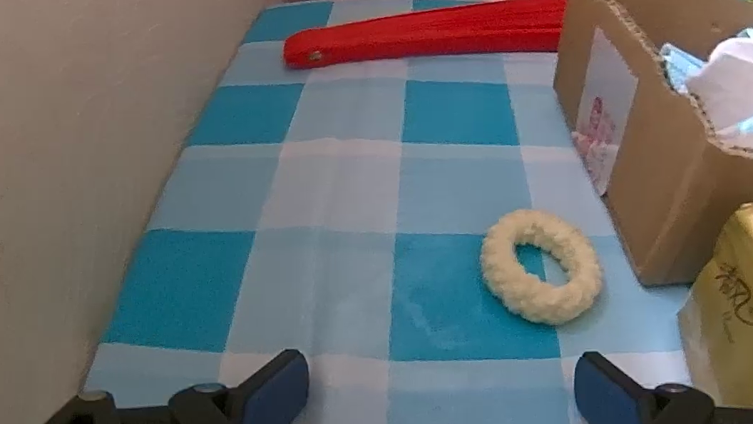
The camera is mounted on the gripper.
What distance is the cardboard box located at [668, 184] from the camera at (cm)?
roughly 16.2 cm

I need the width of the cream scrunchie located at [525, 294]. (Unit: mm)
roughly 45 mm

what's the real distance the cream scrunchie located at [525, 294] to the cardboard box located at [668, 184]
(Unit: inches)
roughly 2.4 in

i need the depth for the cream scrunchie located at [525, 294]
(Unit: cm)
roughly 17.4 cm

